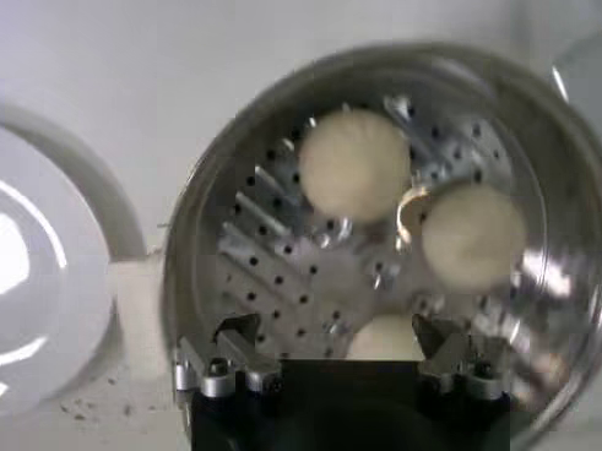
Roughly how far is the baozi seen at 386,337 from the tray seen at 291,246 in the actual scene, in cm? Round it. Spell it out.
ten centimetres
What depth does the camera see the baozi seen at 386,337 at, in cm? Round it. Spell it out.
thirty centimetres
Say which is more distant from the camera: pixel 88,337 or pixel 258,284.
pixel 88,337
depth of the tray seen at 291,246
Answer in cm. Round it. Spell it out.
thirty centimetres
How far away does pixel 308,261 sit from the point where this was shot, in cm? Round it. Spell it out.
thirty-one centimetres
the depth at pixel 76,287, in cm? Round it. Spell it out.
forty-three centimetres
